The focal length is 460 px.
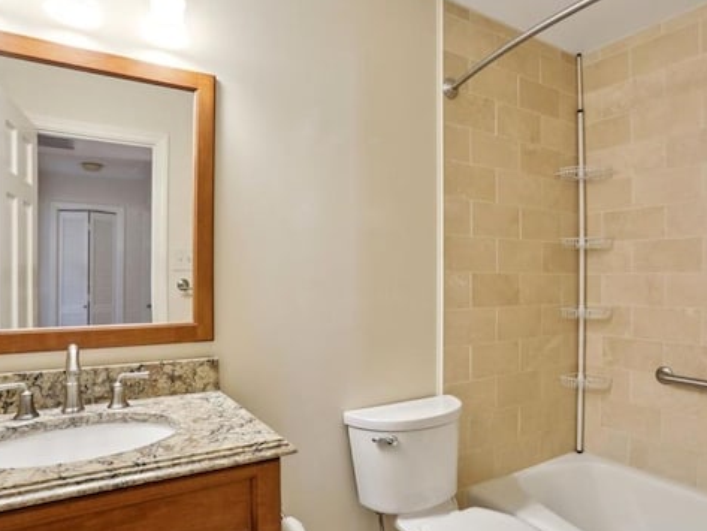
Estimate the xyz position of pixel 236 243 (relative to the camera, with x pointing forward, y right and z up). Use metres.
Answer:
(1.49, -0.36, 0.07)

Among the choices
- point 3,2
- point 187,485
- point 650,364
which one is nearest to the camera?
point 187,485

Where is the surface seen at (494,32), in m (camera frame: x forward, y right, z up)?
(2.05, 0.63, 1.04)

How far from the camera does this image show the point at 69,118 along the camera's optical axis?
134 cm

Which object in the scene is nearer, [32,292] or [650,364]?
[32,292]

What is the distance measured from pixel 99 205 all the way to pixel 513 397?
1777mm

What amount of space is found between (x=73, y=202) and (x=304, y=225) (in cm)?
66

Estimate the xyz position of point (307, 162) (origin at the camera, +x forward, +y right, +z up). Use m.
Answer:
(1.61, -0.15, 0.35)

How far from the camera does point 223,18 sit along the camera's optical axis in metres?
1.50

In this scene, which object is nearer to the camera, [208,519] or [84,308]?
[208,519]

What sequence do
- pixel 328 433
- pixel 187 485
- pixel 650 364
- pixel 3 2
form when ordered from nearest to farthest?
pixel 187 485 < pixel 3 2 < pixel 328 433 < pixel 650 364

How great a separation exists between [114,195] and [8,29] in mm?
457

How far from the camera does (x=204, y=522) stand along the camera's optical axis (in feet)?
2.99

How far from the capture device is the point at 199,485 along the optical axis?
0.90m

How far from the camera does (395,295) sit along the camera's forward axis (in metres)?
1.77

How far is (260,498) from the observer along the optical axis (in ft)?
3.14

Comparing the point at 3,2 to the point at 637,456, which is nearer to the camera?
the point at 3,2

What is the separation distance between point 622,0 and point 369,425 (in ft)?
6.54

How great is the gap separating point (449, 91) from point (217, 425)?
1.51 metres

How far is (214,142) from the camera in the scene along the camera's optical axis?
4.82 ft

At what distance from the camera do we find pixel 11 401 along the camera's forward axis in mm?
1193

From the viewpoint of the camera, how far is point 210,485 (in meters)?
0.92

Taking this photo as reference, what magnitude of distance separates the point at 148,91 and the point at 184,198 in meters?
0.32
